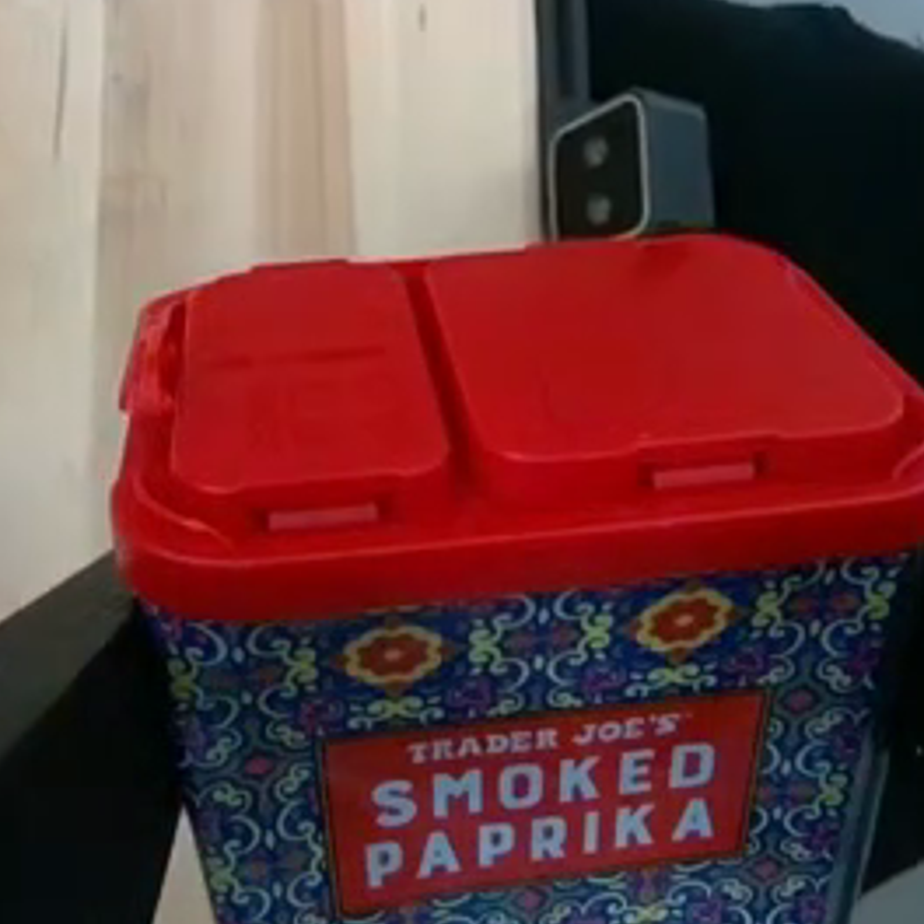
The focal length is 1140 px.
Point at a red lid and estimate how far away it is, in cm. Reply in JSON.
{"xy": [519, 400], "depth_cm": 8.6}
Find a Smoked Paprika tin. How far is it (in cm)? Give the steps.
Pixel: (526, 603)
Edges: (145, 609), (890, 609)
Apparent size = 890 - 145 = 745 px
True size ~ 5.6 cm
Depth = focal length * true size / apparent size = 1140 * 5.6 / 745 = 8.6 cm
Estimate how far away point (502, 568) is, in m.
0.08
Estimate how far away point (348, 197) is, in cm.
33.8
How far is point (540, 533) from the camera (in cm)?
7.9
